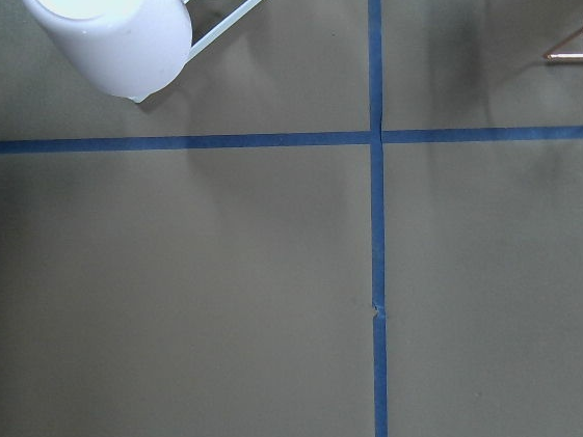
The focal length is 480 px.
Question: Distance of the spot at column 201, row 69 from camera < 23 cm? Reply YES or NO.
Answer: NO

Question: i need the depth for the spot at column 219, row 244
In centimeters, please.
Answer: Depth: 37.7 cm.

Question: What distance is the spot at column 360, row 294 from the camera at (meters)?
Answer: Close to 0.376 m.

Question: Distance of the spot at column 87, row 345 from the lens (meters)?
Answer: Looks like 0.379 m.

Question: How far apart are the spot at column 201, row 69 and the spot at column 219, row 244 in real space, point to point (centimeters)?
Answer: Somewhere around 13.6 cm.

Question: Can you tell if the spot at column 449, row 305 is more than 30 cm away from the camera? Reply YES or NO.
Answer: YES

